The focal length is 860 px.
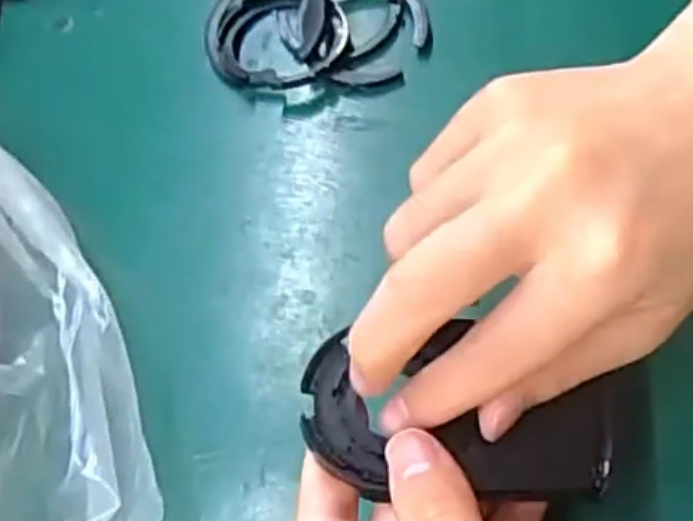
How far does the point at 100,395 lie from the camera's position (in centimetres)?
30.3

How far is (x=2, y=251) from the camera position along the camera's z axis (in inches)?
12.67

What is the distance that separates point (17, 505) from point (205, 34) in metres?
0.193

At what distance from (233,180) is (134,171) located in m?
0.038

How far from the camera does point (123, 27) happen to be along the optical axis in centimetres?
38.4

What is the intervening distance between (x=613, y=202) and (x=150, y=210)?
0.192 m

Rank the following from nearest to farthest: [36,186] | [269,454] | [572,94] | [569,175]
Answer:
[569,175], [572,94], [269,454], [36,186]

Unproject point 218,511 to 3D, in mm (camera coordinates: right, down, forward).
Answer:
(-42, 85, 294)

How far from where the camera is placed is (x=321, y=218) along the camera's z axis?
333 mm

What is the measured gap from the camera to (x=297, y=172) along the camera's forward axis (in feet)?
1.122

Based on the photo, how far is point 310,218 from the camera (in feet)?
1.094

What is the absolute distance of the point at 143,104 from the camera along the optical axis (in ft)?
1.202

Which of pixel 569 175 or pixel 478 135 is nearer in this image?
pixel 569 175

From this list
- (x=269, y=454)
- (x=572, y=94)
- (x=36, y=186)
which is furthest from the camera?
(x=36, y=186)

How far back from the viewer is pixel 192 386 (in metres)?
0.312

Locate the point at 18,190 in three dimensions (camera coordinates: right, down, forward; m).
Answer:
(-0.114, -0.023, 0.333)

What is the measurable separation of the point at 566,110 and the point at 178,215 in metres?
0.167

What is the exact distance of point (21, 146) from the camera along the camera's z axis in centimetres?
35.5

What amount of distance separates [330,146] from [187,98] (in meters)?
0.063

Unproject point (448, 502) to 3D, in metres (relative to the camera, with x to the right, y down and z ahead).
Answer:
(0.026, 0.061, 0.213)

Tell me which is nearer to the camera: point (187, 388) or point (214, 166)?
point (187, 388)

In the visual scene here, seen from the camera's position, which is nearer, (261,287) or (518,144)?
(518,144)

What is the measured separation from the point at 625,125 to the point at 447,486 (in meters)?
0.106
